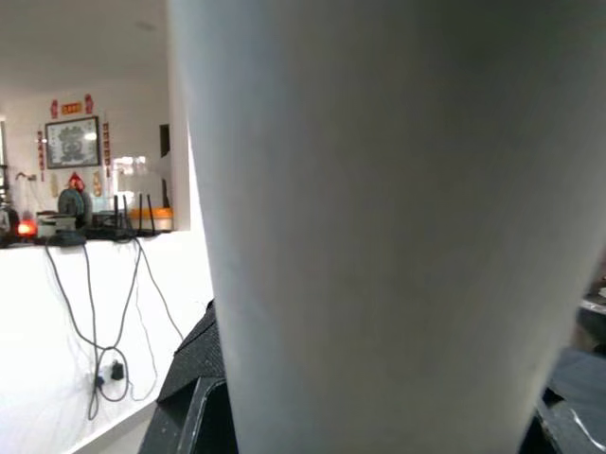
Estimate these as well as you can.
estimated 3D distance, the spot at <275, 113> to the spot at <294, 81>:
0.4 cm.
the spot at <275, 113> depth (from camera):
4.5 cm.
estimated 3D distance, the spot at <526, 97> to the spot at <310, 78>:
2.3 cm.
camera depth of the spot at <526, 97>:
4.1 cm.
